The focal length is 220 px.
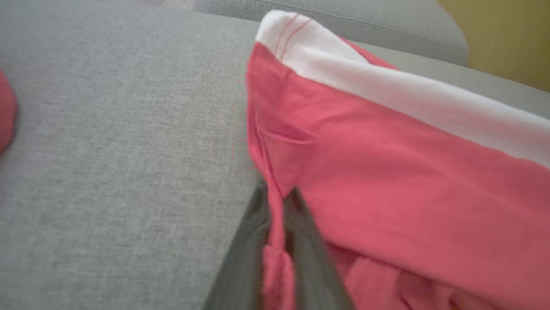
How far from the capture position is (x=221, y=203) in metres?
0.09

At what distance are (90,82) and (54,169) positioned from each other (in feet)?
0.19

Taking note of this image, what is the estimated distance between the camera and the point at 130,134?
0.11m

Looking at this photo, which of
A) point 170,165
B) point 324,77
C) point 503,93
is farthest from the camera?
point 503,93

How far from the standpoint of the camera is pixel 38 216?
0.08m

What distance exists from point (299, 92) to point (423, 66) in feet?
0.53

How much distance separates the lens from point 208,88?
135 mm

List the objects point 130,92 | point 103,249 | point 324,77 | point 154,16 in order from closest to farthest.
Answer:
point 103,249
point 130,92
point 324,77
point 154,16

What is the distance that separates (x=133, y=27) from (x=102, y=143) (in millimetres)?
113

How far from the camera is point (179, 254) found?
0.08 metres

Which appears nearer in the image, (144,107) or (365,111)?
(144,107)

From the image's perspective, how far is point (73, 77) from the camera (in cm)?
12.3

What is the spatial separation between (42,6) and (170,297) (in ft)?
0.79

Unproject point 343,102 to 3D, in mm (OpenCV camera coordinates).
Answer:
(43, -33, 141)

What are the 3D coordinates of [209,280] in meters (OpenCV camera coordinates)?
(-0.024, 0.045, 0.077)

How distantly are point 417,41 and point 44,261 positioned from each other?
1.772ft

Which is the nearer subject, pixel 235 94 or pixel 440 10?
pixel 235 94

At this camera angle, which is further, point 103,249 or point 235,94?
point 235,94

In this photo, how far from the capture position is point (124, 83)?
0.13 m

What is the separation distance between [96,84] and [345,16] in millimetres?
385

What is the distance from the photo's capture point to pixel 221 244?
0.09 metres

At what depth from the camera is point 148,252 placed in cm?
7.9

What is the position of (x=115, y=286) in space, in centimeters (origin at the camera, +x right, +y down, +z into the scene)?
(-5.4, 4.5, 7.1)
